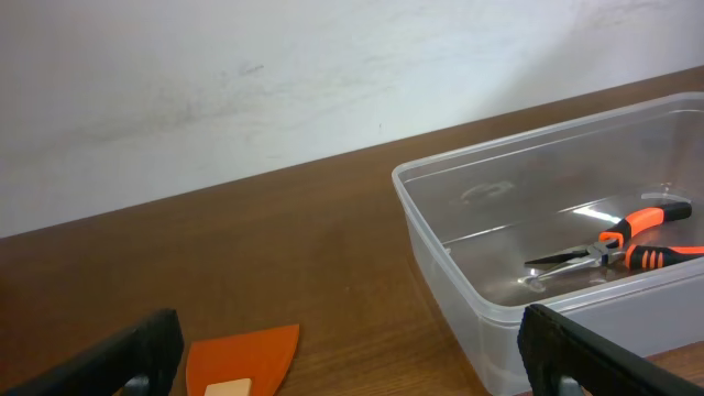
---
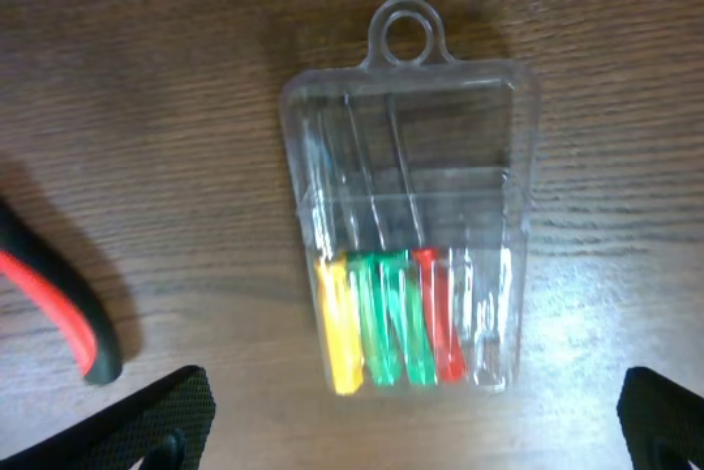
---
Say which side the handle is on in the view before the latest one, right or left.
right

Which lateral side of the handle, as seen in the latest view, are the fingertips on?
right

